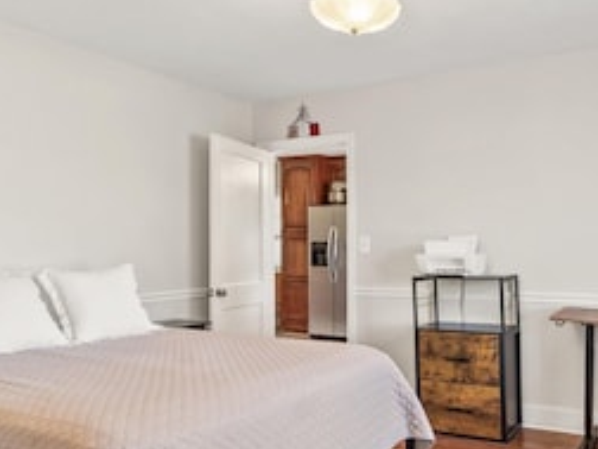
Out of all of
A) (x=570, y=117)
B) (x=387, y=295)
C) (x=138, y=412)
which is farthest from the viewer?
(x=387, y=295)

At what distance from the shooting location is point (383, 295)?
4.61 metres

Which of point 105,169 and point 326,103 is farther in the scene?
point 326,103

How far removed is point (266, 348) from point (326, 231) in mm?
4129

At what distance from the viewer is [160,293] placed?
4363 mm

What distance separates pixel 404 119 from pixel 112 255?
2.22m

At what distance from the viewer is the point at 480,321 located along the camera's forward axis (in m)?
4.19

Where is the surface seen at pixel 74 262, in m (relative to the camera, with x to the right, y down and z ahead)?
(-1.31, 0.23, 3.79)

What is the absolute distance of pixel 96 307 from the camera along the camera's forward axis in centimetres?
323

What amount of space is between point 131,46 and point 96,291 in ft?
5.02

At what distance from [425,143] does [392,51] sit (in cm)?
80

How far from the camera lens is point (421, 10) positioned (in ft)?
10.6

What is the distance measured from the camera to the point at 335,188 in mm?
7384

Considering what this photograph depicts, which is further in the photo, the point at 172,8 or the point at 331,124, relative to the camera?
the point at 331,124

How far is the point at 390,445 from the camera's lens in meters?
2.57

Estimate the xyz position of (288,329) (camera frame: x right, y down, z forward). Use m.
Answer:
(-0.10, 1.24, 7.36)

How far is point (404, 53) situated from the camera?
12.9 ft

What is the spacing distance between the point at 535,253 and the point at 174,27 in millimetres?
2604

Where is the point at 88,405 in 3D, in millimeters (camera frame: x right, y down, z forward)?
(-610, 532, 1867)

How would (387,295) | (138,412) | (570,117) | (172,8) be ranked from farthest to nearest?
(387,295), (570,117), (172,8), (138,412)

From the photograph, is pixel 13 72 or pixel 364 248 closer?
pixel 13 72

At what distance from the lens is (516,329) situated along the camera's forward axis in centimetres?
396

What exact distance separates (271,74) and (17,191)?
1.85 m
